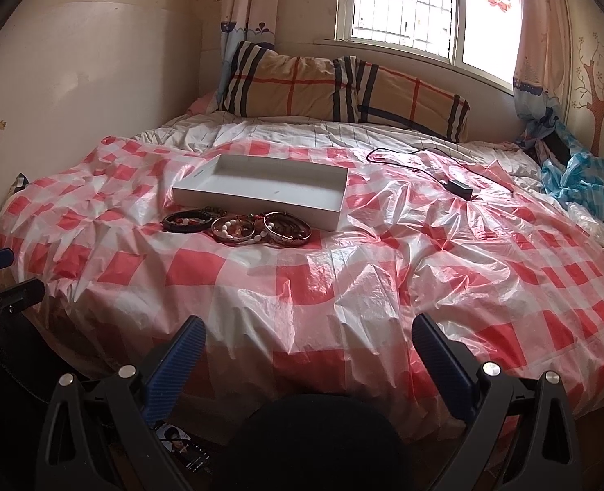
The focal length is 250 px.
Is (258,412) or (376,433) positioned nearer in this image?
(376,433)

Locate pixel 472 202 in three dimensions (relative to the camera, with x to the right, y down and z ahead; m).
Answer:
(0.371, -0.094, 0.454)

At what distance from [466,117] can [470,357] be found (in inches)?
53.86

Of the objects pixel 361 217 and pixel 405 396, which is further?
pixel 361 217

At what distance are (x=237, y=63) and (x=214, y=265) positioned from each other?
45.24 inches

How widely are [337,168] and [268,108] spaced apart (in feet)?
2.403

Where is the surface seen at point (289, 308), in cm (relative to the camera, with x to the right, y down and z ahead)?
(-1.1, 5.5, 21.8)

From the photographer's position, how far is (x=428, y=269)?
0.281 metres

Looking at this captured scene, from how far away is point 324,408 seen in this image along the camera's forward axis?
16.1cm

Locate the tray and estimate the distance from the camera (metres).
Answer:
(192, 196), 0.390 metres

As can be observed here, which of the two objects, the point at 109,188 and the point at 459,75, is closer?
the point at 109,188

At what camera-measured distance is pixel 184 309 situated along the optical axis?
0.199m

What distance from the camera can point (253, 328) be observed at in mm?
191

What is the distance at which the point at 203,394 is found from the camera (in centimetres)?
18.1

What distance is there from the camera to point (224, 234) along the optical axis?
33.0 centimetres

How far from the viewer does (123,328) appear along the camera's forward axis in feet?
0.639

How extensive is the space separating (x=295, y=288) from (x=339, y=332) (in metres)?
0.066

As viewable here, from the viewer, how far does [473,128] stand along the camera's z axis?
3.346 ft
